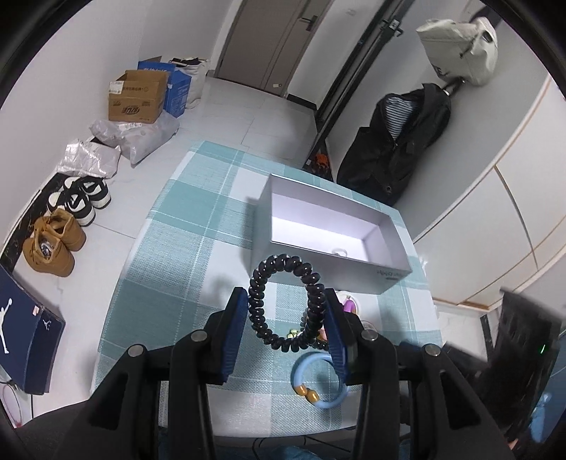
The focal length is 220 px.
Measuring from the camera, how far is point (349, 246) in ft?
1.002

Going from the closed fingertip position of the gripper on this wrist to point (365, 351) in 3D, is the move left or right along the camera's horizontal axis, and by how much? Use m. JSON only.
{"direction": "right", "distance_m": 0.030}

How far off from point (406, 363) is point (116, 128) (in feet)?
3.740

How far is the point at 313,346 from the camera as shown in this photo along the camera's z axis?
0.191 m

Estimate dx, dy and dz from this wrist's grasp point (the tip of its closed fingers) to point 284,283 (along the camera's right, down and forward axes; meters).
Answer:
(0.002, 0.010, 0.097)

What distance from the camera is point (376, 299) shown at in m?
0.265

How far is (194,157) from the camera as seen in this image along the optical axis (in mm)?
290

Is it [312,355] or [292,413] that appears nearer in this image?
[292,413]

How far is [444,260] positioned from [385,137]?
0.440 metres

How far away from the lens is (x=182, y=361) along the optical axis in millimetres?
61

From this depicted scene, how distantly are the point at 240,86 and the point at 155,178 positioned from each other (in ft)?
5.846

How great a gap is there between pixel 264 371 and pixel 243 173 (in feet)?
0.869

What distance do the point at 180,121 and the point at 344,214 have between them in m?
1.270

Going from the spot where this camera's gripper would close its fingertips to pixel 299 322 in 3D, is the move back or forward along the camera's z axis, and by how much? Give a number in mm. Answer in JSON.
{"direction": "forward", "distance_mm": 76}

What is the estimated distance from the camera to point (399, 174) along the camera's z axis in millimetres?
524

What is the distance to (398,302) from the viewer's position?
0.278 m

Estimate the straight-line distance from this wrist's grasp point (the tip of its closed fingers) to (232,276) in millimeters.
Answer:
93

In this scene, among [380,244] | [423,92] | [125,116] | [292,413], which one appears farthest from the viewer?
[125,116]

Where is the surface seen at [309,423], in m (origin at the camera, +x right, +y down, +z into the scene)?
(0.024, 0.161, 0.143)

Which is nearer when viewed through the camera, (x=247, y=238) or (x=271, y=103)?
(x=247, y=238)

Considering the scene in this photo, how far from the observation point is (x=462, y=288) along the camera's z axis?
739 mm

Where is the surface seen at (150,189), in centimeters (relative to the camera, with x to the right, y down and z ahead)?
(-52.4, -20.7, 73.4)

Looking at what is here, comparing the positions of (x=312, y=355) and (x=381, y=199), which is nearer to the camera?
(x=312, y=355)

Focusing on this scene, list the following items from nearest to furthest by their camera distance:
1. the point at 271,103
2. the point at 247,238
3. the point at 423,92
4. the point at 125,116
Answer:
1. the point at 247,238
2. the point at 423,92
3. the point at 125,116
4. the point at 271,103

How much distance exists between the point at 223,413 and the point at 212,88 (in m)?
2.218

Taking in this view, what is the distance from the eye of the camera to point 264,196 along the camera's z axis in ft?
0.759

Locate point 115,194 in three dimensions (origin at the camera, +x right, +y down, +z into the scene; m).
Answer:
(-0.646, -0.183, 0.647)
